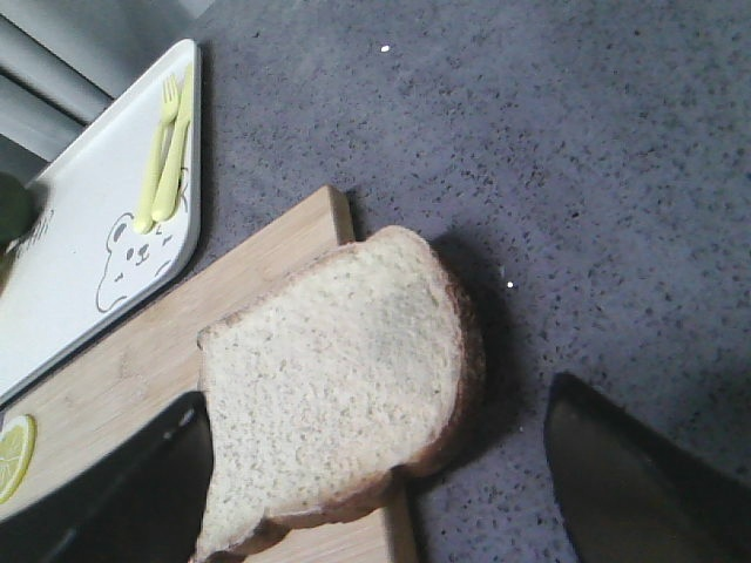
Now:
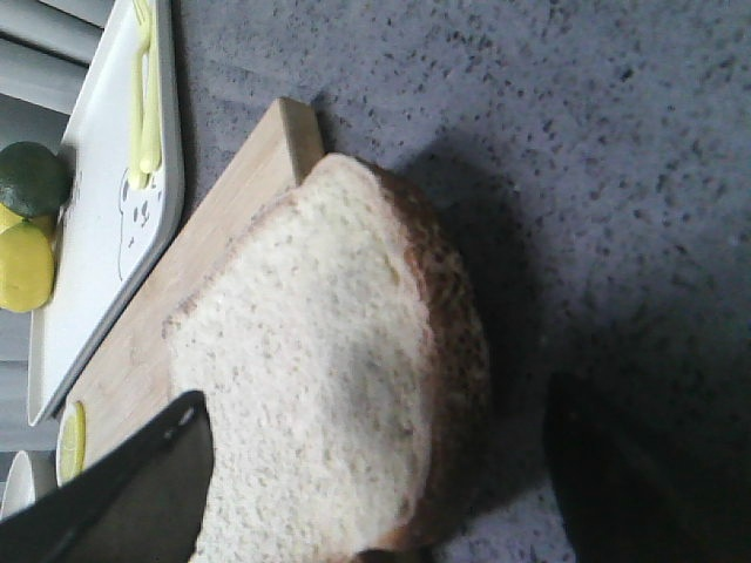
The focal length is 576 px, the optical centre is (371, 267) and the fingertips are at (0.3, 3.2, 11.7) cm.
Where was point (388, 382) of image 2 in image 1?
[426, 362]
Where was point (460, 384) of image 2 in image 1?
[473, 364]
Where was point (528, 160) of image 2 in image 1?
[511, 252]
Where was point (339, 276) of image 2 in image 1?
[391, 299]
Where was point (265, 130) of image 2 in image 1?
[312, 204]
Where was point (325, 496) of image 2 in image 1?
[366, 437]
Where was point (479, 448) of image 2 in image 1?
[478, 405]
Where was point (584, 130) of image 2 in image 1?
[548, 240]
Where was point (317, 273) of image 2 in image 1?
[371, 297]
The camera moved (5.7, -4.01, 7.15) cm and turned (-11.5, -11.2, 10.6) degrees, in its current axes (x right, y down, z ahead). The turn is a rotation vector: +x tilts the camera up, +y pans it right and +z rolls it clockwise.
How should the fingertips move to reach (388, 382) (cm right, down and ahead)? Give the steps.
In image 1: (426, 362)
Lens distortion: small
Without the rotation = (426, 362) rotated by (11.5, 11.2, -10.6) degrees = (548, 225)
Shift in x = 548 - 388 = 160 px
Pixels from centre = 548 - 371 = 177 px
Depth = (focal length × move right - pixels from centre × move ahead) / shift = (576 × 5.7 - 177 × 7.15) / 160 = (3283.2 - 1265.55) / 160 = 2017.65 / 160 = 12.6 cm
Right of the camera = (x - centre x) × depth / focal length = (388 - 371) × 12.6 / 576 = 0.4 cm
Down from the camera = (y - centre y) × depth / focal length = (382 - 267) × 12.6 / 576 = 2.5 cm
From the fingertips = (right, down, depth) - fingertips = (0.4, 2.5, 12.6) - (0.3, 3.2, 11.7) = (0.1, -0.7, 0.9) cm
Between the fingers? maybe
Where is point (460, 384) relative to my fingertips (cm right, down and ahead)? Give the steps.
In image 1: (473, 364)
Lens distortion: small
Without the rotation = (473, 364) rotated by (11.5, 11.2, -10.6) degrees = (599, 218)
Shift in y = 218 - 384 = -166 px
Pixels from centre = 218 - 267 = -49 px
Depth = (focal length × move down - pixels from centre × move ahead) / shift = (576 × (-4.01) - (-49) × 7.15) / (-166) = (-2309.76 - (-350.35)) / (-166) = -1959.41 / (-166) = 11.8 cm
Right of the camera = (x - centre x) × depth / focal length = (460 - 371) × 11.8 / 576 = 1.8 cm
Down from the camera = (y - centre y) × depth / focal length = (384 - 267) × 11.8 / 576 = 2.4 cm
From the fingertips = (right, down, depth) - fingertips = (1.8, 2.4, 11.8) - (0.3, 3.2, 11.7) = (1.5, -0.8, 0.1) cm
Between the fingers? yes
